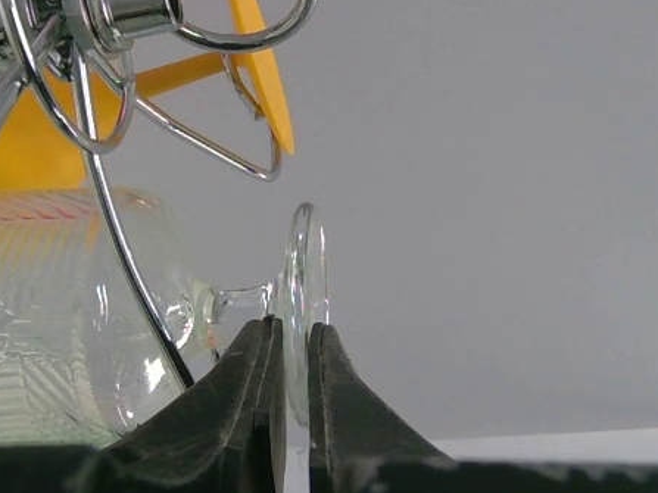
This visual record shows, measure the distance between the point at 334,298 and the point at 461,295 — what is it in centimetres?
13.2

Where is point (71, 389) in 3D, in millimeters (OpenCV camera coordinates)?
(-59, 33, 143)

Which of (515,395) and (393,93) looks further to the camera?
(515,395)

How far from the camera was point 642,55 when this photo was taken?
0.454 meters

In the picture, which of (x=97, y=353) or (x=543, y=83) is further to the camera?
(x=543, y=83)

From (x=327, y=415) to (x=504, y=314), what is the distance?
0.637 meters

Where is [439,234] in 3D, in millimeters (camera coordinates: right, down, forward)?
(102, -11, 594)

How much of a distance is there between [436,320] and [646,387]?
1.103 ft

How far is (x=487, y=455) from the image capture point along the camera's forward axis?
905 mm

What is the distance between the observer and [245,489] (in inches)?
2.63

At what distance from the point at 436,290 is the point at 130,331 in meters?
0.531

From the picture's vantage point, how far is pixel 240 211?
1.847 feet

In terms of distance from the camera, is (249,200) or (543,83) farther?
(249,200)

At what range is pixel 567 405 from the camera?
0.854 meters

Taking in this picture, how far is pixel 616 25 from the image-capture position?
1.433 ft

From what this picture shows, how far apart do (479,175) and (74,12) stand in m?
0.435

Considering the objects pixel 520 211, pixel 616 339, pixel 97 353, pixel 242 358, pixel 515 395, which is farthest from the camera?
pixel 515 395

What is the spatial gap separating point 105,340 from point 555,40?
39.9 centimetres

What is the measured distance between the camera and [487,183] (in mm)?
547

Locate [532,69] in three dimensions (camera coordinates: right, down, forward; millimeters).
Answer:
(146, -127, 463)

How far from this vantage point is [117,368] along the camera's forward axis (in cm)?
14.7

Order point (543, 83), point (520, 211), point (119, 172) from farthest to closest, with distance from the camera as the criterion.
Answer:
point (520, 211) > point (119, 172) > point (543, 83)

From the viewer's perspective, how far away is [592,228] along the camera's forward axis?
0.593 metres
